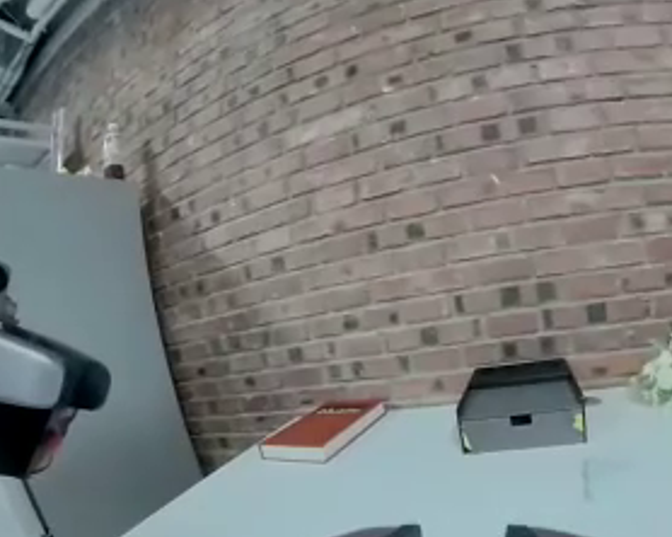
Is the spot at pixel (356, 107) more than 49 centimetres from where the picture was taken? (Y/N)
Y
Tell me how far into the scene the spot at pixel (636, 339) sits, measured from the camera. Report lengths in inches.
22.0 inches
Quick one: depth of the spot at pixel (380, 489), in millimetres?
469 millimetres
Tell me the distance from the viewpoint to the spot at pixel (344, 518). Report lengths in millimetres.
419 millimetres
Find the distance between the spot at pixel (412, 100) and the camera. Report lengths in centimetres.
80.7 centimetres
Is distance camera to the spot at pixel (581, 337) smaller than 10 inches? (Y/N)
N
